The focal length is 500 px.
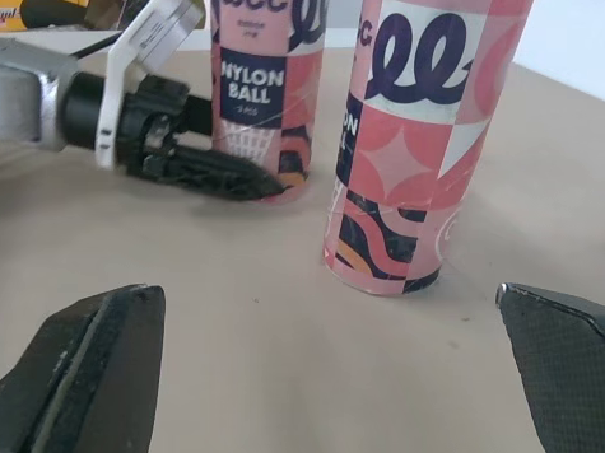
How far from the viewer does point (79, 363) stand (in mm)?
63

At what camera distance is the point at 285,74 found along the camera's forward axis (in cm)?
27.5

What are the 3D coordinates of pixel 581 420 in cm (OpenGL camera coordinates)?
(4.3, -3.0, -7.6)

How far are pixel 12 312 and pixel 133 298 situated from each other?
17.7cm

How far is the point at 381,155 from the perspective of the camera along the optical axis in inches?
8.72

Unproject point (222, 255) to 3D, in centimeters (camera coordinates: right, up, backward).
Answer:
(-4.5, -1.6, -27.5)

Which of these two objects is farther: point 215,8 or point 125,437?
point 215,8

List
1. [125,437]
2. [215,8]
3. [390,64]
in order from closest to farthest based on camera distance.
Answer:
[125,437] < [390,64] < [215,8]

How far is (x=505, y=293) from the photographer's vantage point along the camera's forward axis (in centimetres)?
10.2

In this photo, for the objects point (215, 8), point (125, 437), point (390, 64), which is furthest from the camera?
point (215, 8)

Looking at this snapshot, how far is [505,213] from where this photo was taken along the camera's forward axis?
0.35 metres

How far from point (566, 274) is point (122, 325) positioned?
0.29 metres

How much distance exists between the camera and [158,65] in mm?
288

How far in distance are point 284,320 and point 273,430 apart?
62 millimetres

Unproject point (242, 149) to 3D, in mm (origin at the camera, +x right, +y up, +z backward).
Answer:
(-36, 46, -299)

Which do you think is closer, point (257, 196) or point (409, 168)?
point (409, 168)

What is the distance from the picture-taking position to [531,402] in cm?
9.2

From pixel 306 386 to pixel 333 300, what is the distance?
5.8 cm

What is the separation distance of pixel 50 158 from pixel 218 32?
158mm

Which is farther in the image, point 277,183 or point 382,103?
point 277,183

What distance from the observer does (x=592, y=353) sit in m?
0.07

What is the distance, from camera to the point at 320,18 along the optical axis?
0.904ft

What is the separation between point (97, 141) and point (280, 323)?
6.14 inches
